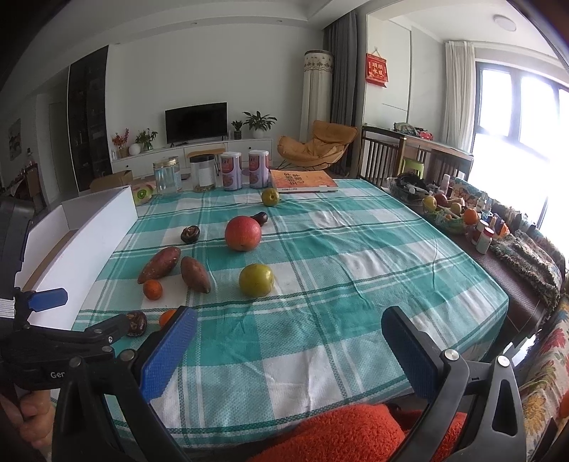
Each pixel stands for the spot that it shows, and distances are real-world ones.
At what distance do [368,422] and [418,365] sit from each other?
0.451 feet

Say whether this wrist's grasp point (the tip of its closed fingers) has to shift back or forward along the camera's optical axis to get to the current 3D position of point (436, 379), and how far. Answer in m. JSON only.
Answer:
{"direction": "back", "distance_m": 0.075}

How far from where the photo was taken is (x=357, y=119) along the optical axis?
2.180 meters

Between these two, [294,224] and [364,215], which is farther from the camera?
[364,215]

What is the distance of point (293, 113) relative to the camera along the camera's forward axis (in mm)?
2672

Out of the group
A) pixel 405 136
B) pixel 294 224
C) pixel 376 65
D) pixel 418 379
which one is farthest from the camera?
pixel 376 65

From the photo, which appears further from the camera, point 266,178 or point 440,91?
point 440,91

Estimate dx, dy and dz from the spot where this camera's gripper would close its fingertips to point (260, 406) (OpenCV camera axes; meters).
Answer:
(-0.030, 0.129, 0.048)

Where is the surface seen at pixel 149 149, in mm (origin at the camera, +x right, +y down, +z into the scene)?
(-1907, -1312, 2372)

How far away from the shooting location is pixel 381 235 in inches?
18.51

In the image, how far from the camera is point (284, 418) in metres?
0.168

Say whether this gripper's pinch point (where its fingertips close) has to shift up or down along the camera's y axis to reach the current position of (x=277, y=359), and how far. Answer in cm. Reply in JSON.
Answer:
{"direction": "down", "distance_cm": 9.6}

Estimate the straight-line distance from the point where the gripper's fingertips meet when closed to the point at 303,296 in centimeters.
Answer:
19.3

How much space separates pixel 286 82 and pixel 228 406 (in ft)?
10.744

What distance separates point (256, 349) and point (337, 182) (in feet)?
2.246

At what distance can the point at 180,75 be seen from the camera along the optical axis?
200.0 cm

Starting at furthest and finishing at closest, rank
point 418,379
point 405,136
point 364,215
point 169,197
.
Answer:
point 405,136, point 169,197, point 364,215, point 418,379

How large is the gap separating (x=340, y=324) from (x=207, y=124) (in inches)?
118.20

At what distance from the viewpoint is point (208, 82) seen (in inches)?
85.25

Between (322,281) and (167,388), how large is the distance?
0.270m

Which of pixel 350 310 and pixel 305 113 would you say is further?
pixel 305 113

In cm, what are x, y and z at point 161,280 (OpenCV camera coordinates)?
(-21.4, 6.0, 32.2)

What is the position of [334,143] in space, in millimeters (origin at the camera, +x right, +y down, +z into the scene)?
(517, -1127, 2211)

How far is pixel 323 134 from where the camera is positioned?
2.297 metres

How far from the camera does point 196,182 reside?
2.138ft

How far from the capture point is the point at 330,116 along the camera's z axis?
2.494 metres

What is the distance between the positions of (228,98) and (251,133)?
0.616 m
